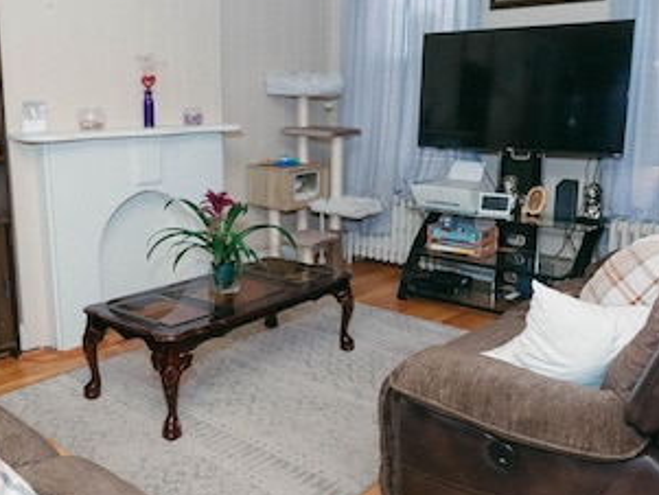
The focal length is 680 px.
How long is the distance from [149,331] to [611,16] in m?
3.09

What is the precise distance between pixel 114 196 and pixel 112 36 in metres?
0.89

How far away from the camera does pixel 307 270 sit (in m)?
3.37

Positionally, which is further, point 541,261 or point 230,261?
point 541,261

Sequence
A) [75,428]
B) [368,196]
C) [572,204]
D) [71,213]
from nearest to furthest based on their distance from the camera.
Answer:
[75,428], [71,213], [572,204], [368,196]

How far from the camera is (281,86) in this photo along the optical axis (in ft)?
15.2

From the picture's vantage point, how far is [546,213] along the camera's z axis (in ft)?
14.0

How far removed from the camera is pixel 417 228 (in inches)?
194

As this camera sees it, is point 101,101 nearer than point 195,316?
No

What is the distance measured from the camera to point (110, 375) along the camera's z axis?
315 centimetres

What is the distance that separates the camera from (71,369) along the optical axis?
3.24 meters

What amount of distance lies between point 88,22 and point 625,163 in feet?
10.1

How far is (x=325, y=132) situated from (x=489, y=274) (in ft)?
4.82

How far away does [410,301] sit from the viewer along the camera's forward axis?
439cm

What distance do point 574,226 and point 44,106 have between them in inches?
117

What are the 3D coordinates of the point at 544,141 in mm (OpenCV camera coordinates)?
(1238, -623, 4024)

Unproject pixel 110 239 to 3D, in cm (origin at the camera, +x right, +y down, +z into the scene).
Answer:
(-129, -5, 391)

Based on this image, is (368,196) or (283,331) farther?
(368,196)

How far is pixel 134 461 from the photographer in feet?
7.97

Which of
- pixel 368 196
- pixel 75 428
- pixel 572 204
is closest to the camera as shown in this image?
pixel 75 428

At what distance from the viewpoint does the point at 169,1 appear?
3881mm

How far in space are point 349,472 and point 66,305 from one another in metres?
1.82

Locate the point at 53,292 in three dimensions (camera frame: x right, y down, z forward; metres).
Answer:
(-1.41, 0.23, 3.39)
